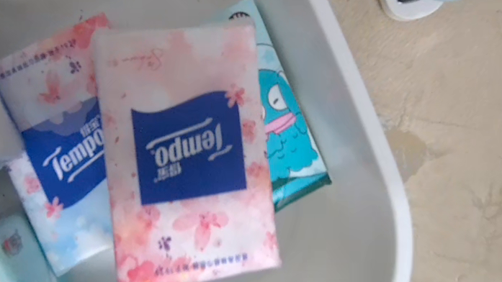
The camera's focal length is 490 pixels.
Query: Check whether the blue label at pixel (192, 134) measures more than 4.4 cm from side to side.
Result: no
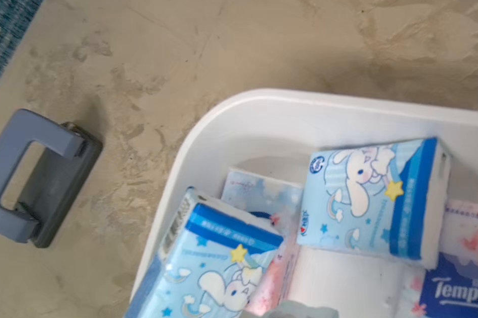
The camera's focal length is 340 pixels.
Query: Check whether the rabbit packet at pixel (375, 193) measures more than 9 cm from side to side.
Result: no
